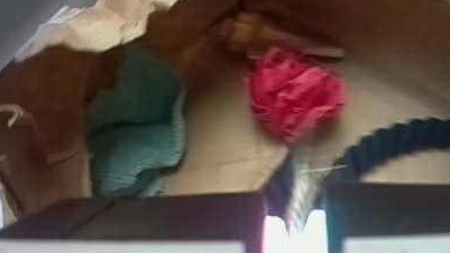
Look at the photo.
For a 0.029 metres opening, is the red fabric flower narrow enough?
Answer: No
Find the depth of the brown paper bag.
Answer: 0.208 metres
If I'm looking through this camera, how far away is the red fabric flower?
Answer: 0.202 metres
